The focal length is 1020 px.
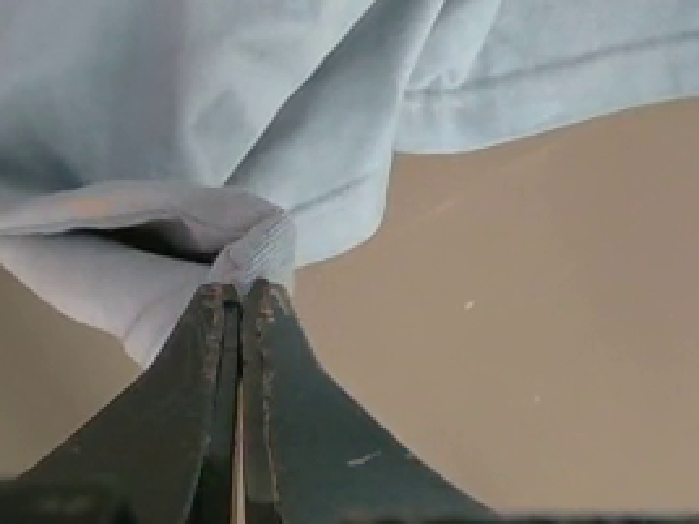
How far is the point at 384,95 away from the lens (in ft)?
1.09

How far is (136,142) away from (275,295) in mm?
176

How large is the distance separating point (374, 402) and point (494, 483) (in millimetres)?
66

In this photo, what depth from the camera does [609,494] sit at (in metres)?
0.45

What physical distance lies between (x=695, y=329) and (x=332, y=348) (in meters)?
0.15

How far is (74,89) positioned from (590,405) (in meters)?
0.25

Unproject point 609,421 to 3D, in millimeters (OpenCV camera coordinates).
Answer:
(104, 64, 433)

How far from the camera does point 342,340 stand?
39.2 centimetres

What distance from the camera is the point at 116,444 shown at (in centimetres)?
8.8

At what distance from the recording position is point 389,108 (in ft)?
1.10

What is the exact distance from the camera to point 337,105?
330 millimetres

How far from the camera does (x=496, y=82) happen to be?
0.37m

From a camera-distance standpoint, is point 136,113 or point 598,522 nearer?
point 598,522

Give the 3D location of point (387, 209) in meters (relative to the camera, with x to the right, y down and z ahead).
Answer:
(0.013, -0.020, 0.376)

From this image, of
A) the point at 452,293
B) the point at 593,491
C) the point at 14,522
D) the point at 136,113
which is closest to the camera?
the point at 14,522

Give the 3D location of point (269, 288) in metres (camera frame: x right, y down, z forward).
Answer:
(-0.011, 0.004, 0.144)

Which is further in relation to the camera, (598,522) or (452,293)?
(452,293)

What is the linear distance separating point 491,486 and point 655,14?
197 mm

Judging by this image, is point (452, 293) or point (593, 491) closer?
point (452, 293)

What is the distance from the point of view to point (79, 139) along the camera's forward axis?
0.30 m

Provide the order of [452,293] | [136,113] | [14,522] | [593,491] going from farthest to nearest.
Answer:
[593,491] → [452,293] → [136,113] → [14,522]

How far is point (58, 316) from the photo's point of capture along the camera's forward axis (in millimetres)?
364

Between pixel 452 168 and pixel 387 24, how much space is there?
68 millimetres
